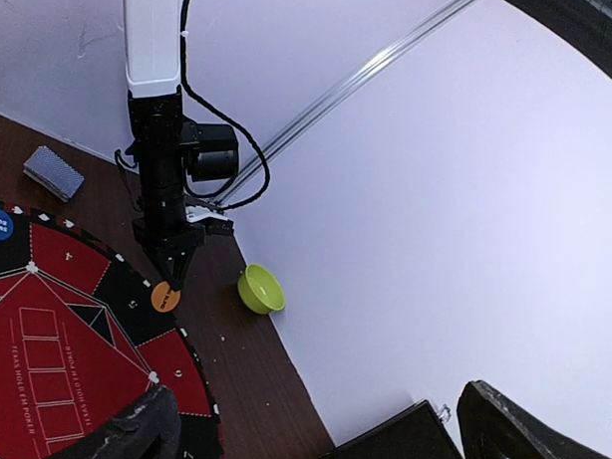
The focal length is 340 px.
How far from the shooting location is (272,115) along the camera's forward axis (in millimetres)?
772

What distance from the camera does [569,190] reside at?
0.49 m

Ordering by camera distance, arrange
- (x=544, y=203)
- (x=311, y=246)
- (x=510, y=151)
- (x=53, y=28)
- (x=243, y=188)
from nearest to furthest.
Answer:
(x=53, y=28) < (x=544, y=203) < (x=510, y=151) < (x=311, y=246) < (x=243, y=188)

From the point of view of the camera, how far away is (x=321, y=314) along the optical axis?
68.1 cm

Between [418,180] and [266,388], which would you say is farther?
[418,180]

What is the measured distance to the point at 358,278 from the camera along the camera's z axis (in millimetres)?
664

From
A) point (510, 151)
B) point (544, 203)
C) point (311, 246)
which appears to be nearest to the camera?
point (544, 203)

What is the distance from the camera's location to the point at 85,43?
16.49 inches

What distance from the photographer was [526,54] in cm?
58.2

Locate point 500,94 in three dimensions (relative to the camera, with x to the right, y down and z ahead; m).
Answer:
(0.415, -0.289, 0.600)

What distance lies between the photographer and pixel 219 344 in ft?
1.75

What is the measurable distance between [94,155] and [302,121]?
0.49m

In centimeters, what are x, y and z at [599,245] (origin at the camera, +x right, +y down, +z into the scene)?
(52.7, 3.0, 44.8)

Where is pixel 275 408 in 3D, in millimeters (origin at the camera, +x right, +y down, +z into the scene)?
(-54, 311, 531)

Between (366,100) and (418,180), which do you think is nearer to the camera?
(418,180)

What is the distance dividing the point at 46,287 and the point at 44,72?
364 mm

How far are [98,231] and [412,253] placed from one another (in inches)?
21.70

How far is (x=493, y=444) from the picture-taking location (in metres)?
0.07

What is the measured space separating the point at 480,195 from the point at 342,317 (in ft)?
1.19

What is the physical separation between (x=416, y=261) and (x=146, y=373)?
49.6 cm

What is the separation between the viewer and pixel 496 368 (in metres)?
0.49

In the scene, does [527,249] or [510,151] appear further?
[510,151]

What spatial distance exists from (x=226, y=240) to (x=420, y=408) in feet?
1.79
